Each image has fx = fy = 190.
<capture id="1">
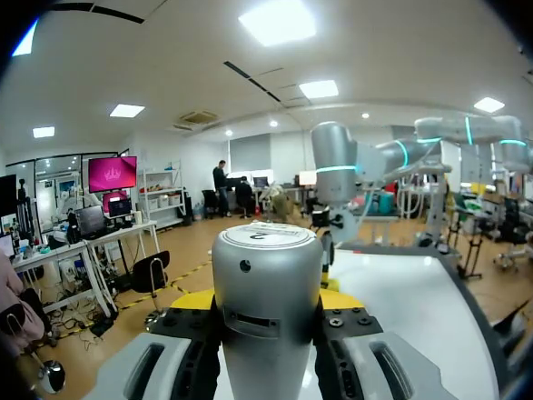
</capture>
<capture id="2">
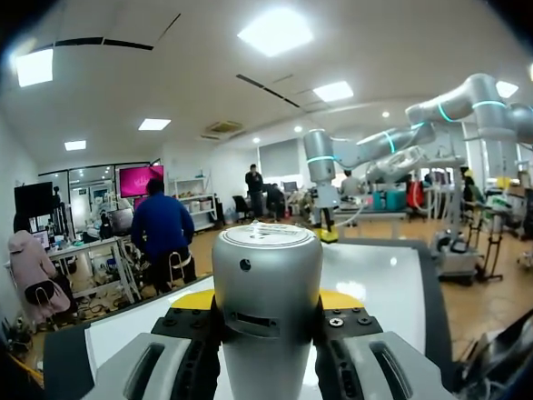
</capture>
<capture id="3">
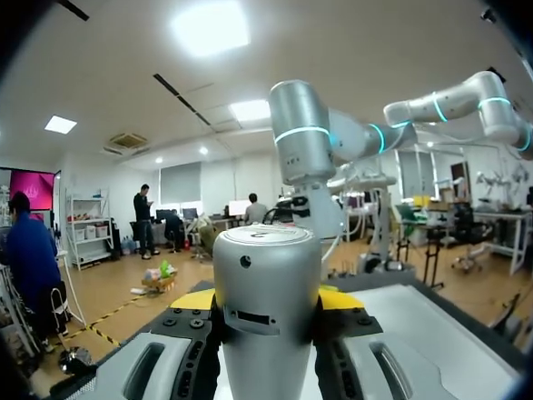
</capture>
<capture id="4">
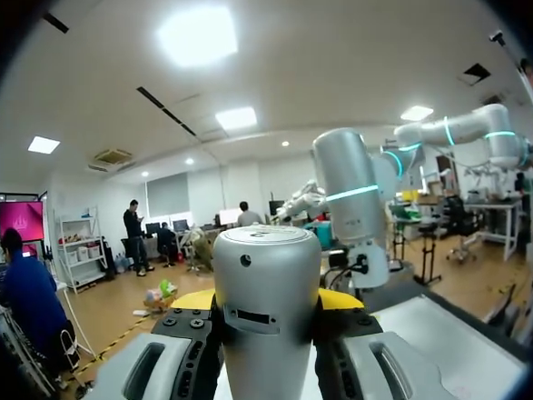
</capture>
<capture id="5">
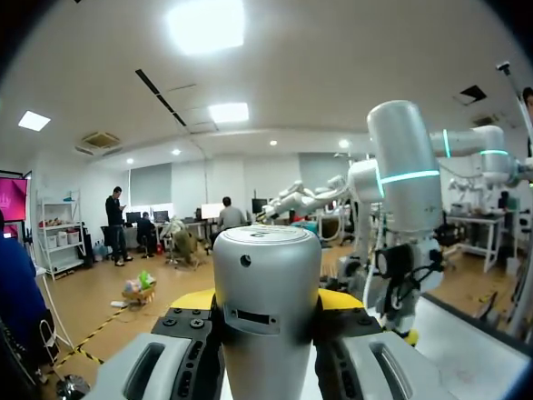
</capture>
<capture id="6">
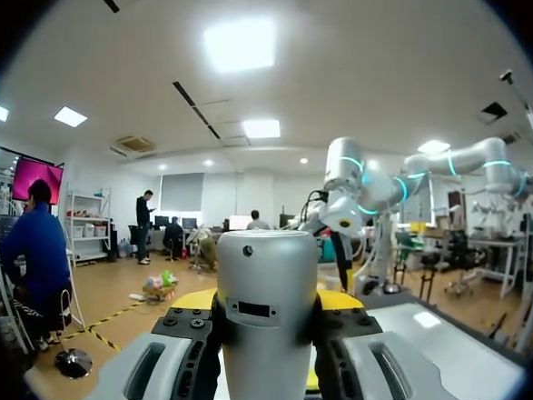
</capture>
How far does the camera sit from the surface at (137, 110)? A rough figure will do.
7ft.
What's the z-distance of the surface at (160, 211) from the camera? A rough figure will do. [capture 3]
15ft.
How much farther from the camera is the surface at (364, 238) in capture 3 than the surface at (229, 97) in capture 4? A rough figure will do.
6ft.
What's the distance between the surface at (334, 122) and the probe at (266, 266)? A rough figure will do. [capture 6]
11ft.
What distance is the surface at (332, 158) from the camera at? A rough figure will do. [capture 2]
2ft.
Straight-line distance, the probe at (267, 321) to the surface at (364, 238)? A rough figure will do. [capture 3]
16ft.
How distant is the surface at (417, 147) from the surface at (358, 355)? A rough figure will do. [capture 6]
15ft.
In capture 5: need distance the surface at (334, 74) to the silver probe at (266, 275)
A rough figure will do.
8ft.
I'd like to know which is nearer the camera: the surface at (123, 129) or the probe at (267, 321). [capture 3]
The probe at (267, 321).
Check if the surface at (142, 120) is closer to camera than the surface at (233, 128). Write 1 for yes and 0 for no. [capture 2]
1
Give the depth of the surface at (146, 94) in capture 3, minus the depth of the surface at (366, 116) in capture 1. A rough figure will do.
-6ft.
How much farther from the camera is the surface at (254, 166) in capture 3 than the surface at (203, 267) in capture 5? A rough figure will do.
5ft.
